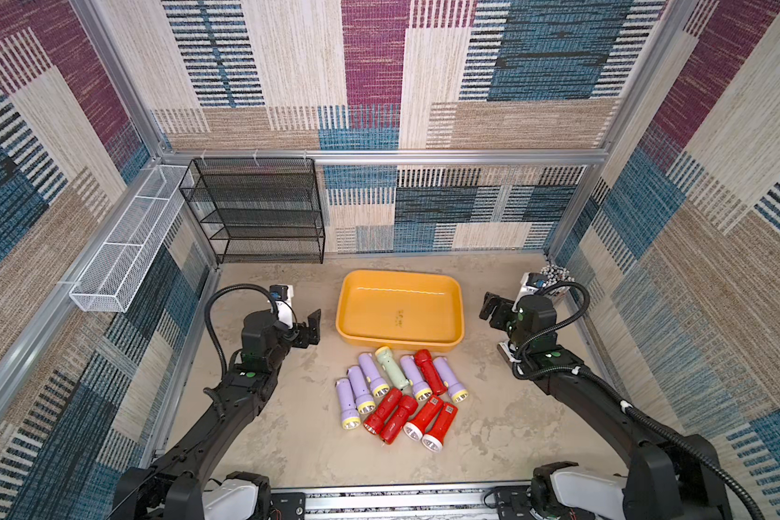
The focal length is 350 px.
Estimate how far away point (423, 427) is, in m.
0.839
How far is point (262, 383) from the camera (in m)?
0.612
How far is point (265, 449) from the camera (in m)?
0.835
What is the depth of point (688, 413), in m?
0.739
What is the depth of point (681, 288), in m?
0.747
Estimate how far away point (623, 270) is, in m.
0.922
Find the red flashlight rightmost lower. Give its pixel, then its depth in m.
(432, 440), 0.798 m
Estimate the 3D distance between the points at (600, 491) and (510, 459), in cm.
29.7
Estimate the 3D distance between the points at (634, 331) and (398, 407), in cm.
62.4
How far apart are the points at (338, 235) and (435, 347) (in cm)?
50.9
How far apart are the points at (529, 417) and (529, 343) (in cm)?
32.4
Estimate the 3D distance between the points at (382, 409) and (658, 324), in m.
0.670
